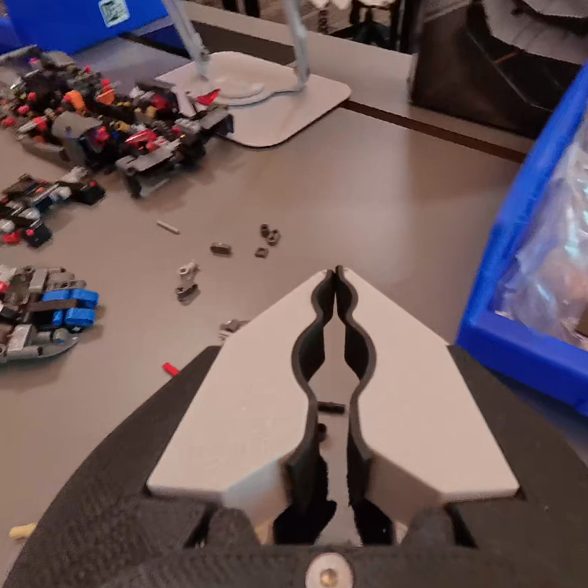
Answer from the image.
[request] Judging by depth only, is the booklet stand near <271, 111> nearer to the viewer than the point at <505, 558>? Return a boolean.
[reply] False
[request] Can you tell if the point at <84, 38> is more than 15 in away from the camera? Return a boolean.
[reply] True
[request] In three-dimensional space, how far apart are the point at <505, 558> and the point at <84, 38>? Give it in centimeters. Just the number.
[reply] 74.2
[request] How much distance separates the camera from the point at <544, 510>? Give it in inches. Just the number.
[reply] 2.2
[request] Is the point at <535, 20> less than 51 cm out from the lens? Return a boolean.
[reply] True
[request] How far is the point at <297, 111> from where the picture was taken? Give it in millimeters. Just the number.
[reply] 439
